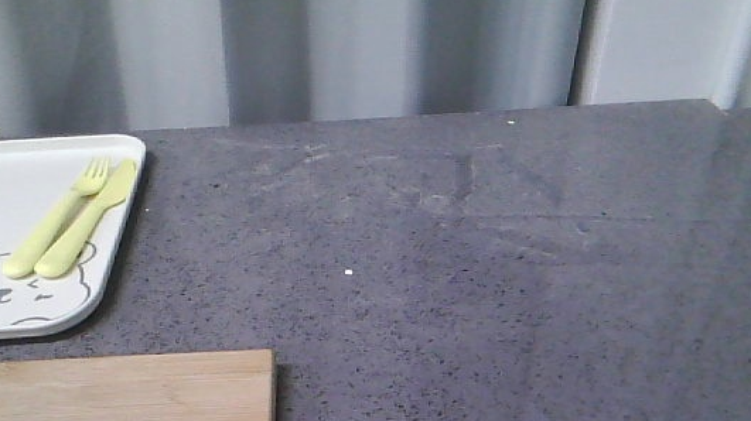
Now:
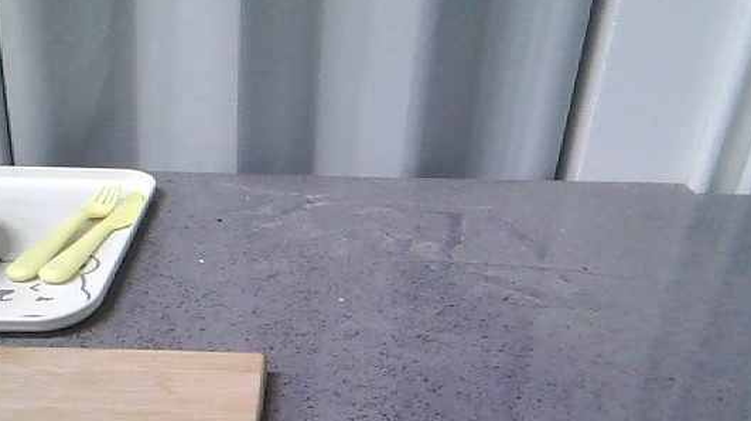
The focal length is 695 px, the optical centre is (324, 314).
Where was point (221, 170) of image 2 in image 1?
[214, 123]
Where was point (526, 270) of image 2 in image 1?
[541, 220]
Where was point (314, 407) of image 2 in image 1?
[328, 402]
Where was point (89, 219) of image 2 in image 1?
[81, 198]
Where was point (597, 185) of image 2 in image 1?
[614, 109]
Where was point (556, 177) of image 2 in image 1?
[570, 101]
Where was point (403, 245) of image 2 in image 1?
[410, 200]
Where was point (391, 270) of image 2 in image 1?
[398, 232]
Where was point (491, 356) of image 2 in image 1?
[508, 328]
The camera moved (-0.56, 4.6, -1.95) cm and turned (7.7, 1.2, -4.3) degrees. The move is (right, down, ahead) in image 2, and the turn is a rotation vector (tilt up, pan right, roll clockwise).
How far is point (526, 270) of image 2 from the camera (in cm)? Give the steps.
In image 1: (541, 220)
Lens distortion: small
Without the rotation = (541, 220) rotated by (-7.7, -1.2, 4.3) degrees = (526, 330)
Shift in y = 330 - 270 = 60 px
Pixels from centre = 330 - 314 = 16 px
Depth = (focal length * move down - pixels from centre * move ahead) / shift = (695 * 4.6 - 16 * (-1.95)) / 60 = (3197 - (-31.2)) / 60 = 3228.2 / 60 = 53.8 cm
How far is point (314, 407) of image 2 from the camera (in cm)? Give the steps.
In image 1: (328, 402)
Lens distortion: small
Without the rotation = (328, 402) rotated by (-7.7, -1.2, 4.3) degrees = (303, 499)
Shift in y = 499 - 407 = 92 px
Pixels from centre = 499 - 314 = 185 px
Depth = (focal length * move down - pixels from centre * move ahead) / shift = (695 * 4.6 - 185 * (-1.95)) / 92 = (3197 - (-360.75)) / 92 = 3557.75 / 92 = 38.7 cm
